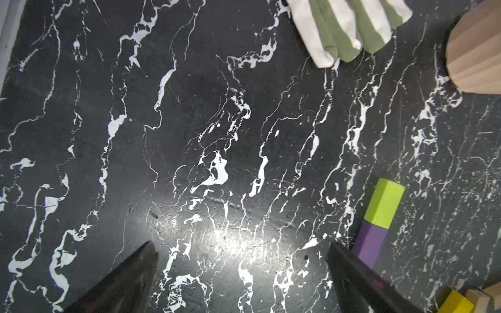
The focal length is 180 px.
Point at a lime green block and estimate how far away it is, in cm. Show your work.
Pixel: (387, 196)
Edge pixels: (375, 224), (392, 181)
Apparent size = √((392 − 375)² + (224 − 181)²) = 46 px
Physical size ≈ 5.9 cm
Distance = focal length × physical size / apparent size = 180 × 5.9 / 46 = 23.1 cm
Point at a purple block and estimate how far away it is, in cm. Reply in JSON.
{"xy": [371, 235], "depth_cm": 24.0}
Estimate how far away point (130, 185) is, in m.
0.206
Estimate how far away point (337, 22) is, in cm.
21.1
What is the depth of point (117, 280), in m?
0.066
